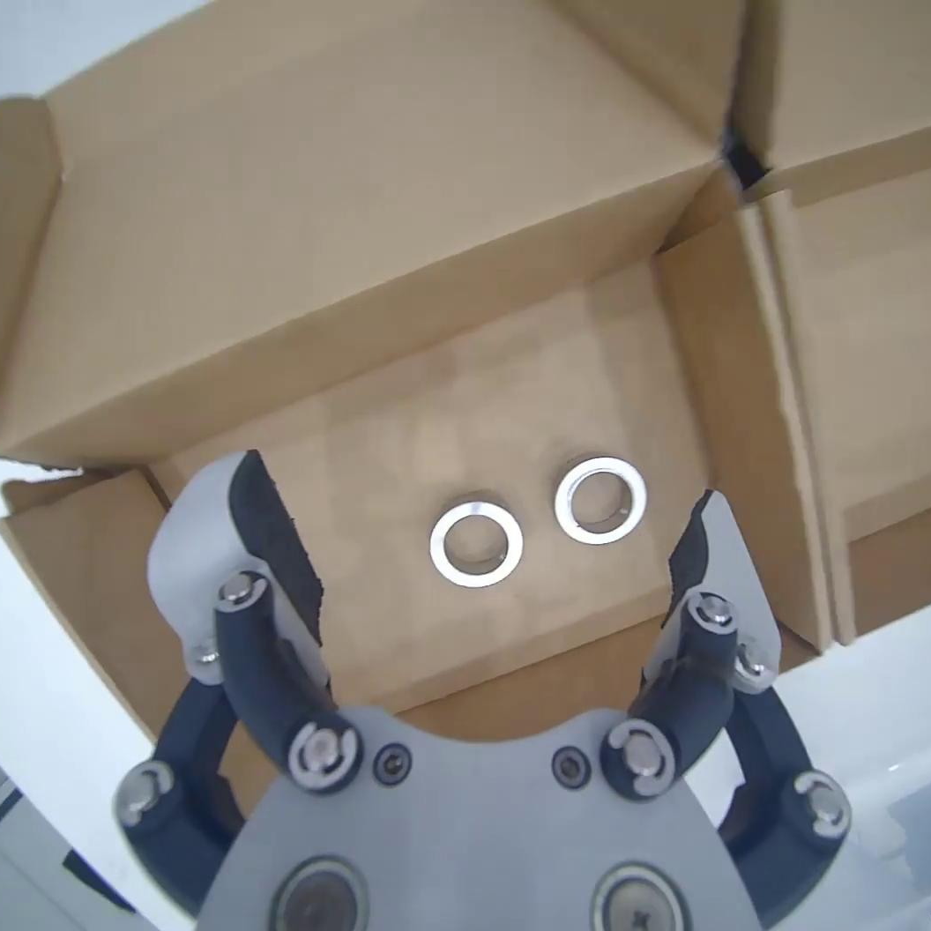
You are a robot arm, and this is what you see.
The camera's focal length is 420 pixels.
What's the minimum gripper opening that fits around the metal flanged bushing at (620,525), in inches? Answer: roughly 2.0 inches
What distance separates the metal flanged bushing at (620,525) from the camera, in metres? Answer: Estimated at 0.232 metres.
